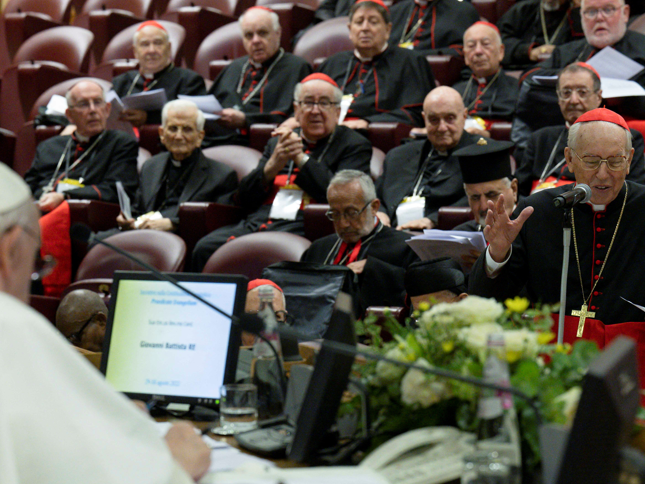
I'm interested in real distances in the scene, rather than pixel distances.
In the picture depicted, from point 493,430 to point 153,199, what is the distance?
798 cm

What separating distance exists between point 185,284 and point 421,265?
98.1 inches

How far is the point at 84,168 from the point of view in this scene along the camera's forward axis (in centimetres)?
1143

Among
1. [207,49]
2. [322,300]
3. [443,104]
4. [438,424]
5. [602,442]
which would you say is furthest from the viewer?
[207,49]

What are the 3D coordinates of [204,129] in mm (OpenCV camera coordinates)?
(-642, -609, 11271)

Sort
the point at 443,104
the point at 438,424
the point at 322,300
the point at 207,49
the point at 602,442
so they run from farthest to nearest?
the point at 207,49, the point at 443,104, the point at 322,300, the point at 438,424, the point at 602,442

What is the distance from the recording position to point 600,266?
20.5 feet

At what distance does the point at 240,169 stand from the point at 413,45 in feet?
6.28

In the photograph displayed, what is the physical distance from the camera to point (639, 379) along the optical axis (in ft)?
10.5

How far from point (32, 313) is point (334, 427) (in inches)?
41.1

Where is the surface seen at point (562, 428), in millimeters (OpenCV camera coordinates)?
(340, 264, 2945)

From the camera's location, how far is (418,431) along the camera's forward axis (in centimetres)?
331

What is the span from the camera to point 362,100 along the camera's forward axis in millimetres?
11199

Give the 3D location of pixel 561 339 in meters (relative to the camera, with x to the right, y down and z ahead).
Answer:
(0.56, 0.23, 4.87)

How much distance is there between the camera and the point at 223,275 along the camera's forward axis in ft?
15.5

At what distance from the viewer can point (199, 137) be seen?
35.6 ft

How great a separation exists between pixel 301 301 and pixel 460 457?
4442mm

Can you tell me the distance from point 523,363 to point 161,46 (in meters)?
9.16

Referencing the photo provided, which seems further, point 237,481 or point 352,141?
point 352,141

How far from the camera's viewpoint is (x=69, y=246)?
9.98 m

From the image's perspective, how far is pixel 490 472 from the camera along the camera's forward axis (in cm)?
301

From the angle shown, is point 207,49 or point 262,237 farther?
point 207,49

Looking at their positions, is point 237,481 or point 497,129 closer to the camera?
point 237,481
